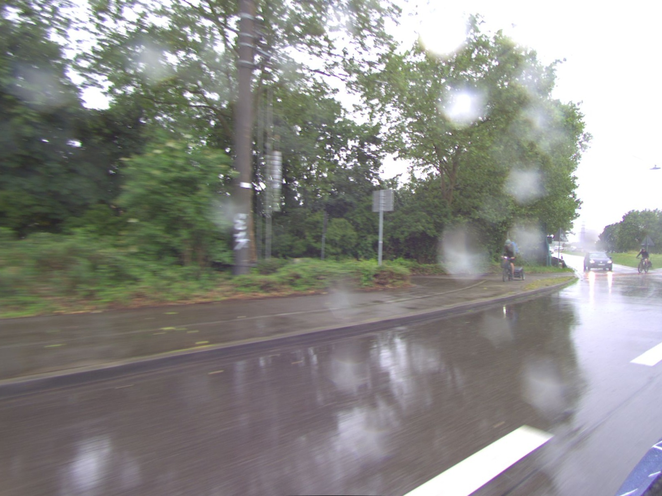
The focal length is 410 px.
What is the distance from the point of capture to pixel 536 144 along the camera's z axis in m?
21.7

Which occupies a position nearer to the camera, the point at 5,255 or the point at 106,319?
the point at 106,319

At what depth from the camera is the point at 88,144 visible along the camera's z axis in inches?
729

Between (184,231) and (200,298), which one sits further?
(184,231)

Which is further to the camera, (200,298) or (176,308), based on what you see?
(200,298)

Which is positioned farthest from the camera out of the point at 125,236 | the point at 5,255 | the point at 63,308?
the point at 125,236

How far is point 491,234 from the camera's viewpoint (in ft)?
94.3

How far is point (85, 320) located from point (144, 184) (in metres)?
3.32

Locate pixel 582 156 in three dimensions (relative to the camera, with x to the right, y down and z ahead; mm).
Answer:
(28234, -9923, 45471)

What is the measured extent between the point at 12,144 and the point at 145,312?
40.7ft

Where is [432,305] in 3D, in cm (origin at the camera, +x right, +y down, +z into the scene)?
(235, 128, 945)

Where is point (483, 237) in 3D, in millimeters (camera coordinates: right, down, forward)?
(10726, -743, 28742)

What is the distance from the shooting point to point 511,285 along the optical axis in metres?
14.3

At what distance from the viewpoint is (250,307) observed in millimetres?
8609

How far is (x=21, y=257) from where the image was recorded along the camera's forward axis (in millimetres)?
8126

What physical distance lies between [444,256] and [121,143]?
59.2 feet

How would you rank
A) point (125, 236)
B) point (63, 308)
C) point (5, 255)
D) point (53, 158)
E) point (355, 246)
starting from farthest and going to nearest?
point (355, 246)
point (53, 158)
point (125, 236)
point (5, 255)
point (63, 308)

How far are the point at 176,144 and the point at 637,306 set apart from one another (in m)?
12.5

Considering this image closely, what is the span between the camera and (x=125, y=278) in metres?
9.36

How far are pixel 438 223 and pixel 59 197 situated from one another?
17.9m

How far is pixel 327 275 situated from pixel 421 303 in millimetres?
3211

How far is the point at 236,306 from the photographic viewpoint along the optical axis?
936 centimetres

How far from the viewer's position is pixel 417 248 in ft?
77.5
